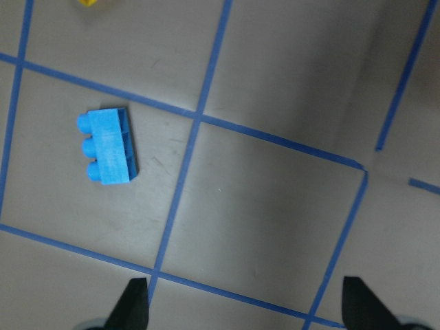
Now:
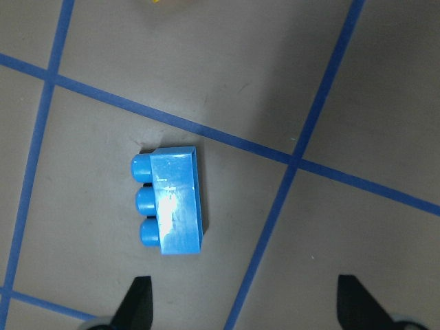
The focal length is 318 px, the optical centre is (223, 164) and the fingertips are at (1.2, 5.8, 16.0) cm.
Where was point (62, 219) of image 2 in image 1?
[33, 166]
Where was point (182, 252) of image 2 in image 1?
[116, 182]
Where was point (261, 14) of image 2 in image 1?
[164, 10]
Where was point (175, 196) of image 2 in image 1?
[108, 142]
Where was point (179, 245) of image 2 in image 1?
[114, 177]
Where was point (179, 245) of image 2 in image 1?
[113, 177]
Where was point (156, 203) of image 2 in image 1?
[95, 147]
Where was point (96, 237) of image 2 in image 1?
[58, 179]
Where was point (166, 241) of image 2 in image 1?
[104, 175]
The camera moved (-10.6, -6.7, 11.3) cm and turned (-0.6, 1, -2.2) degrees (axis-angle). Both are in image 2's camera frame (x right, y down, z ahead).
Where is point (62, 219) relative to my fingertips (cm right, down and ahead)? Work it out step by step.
In image 1: (33, 166)
Lens distortion: small
Without the rotation = (33, 166) rotated by (0.6, -1, 2.2) degrees = (25, 155)
Shift in y = 155 - 219 = -64 px
Pixels from centre = 155 - 164 = -9 px
Depth = (focal length × move down - pixels from centre × move ahead) / shift = (318 × (-6.7) - (-9) × 11.3) / (-64) = (-2130.6 - (-101.7)) / (-64) = -2028.9 / (-64) = 31.7 cm
Right of the camera = (x - centre x) × depth / focal length = (62 - 223) × 31.7 / 318 = -16.0 cm
Down from the camera = (y - centre y) × depth / focal length = (219 - 164) × 31.7 / 318 = 5.5 cm
From the fingertips = (right, down, depth) - fingertips = (-16.0, 5.5, 31.7) - (1.2, 5.8, 16.0) = (-17.2, -0.3, 15.7) cm
Would closing now pinch that exact spot? no
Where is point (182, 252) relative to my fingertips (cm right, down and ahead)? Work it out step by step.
In image 1: (116, 182)
Lens distortion: small
Without the rotation = (116, 182) rotated by (0.6, -1, 2.2) degrees = (109, 175)
Shift in y = 175 - 252 = -77 px
Pixels from centre = 175 - 164 = 11 px
Depth = (focal length × move down - pixels from centre × move ahead) / shift = (318 × (-6.7) - 11 × 11.3) / (-77) = (-2130.6 - 124.3) / (-77) = -2254.9 / (-77) = 29.3 cm
Right of the camera = (x - centre x) × depth / focal length = (182 - 223) × 29.3 / 318 = -3.8 cm
Down from the camera = (y - centre y) × depth / focal length = (252 - 164) × 29.3 / 318 = 8.1 cm
From the fingertips = (right, down, depth) - fingertips = (-3.8, 8.1, 29.3) - (1.2, 5.8, 16.0) = (-5.0, 2.3, 13.3) cm
Would closing now pinch that exact spot? no
